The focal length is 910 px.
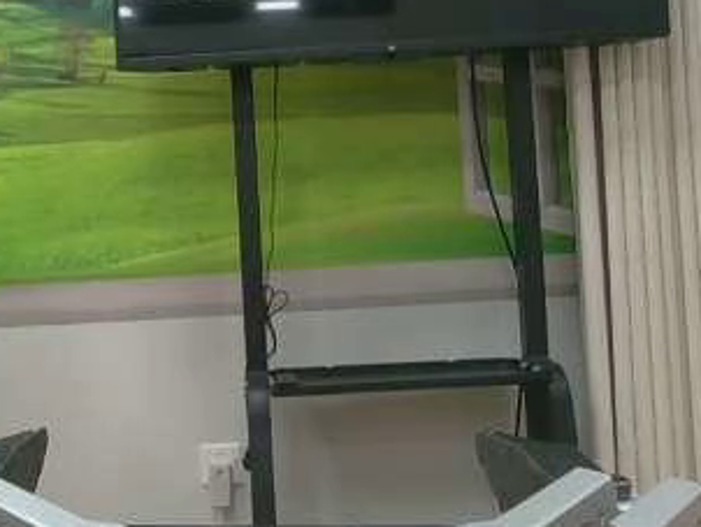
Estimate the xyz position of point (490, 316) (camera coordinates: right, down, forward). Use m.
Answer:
(0.273, 0.105, 1.882)

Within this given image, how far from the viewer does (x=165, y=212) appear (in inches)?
72.26

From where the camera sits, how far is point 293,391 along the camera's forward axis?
1.548 m

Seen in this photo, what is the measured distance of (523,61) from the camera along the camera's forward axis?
1751 millimetres

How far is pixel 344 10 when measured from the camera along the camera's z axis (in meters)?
1.599

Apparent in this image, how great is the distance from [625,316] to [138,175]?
0.973 m

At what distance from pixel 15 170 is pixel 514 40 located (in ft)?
3.318

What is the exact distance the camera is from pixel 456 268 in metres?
1.876

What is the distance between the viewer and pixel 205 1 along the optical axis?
5.157 feet

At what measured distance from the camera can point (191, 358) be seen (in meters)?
1.844

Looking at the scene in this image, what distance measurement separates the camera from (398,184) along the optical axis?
186.5cm

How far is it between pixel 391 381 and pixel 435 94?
0.630 m

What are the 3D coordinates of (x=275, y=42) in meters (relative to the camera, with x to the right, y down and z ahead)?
(-0.134, -0.388, 1.589)

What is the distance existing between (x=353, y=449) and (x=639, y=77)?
89.3cm

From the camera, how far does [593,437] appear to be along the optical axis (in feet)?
5.772

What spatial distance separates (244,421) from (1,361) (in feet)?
1.709

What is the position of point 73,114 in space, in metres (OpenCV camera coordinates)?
(-0.573, -0.308, 1.820)

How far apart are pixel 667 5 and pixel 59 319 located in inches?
50.65
